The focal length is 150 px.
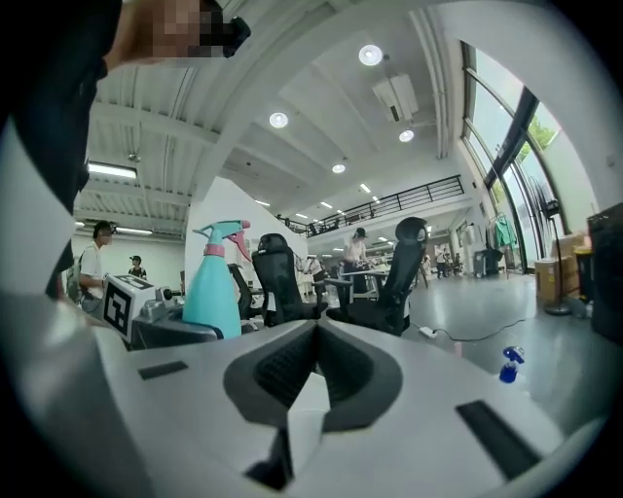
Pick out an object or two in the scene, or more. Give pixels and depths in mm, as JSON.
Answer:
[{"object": "bottle", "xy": [212, 293], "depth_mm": 154}]

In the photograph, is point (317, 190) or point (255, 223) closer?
point (255, 223)

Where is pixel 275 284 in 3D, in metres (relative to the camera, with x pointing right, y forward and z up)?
(-0.347, 1.194, -0.321)

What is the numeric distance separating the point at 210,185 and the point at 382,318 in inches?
112.99

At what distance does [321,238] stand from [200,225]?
5269mm

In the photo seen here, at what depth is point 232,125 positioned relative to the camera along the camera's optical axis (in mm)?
1183

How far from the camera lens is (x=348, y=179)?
674.0cm

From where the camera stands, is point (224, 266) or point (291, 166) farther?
point (291, 166)

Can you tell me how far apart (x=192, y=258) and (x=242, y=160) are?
455.9 cm

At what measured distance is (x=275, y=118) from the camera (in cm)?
320.7

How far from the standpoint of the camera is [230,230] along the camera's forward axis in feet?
0.703

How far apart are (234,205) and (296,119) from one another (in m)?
3.463

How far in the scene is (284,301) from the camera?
3.833 feet

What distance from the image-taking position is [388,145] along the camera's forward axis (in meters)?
4.909

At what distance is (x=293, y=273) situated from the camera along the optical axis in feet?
3.753

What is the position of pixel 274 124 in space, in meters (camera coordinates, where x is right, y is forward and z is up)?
(-1.222, 3.375, 3.450)

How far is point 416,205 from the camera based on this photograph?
4.961 m

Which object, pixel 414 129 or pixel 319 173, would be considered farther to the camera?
pixel 319 173
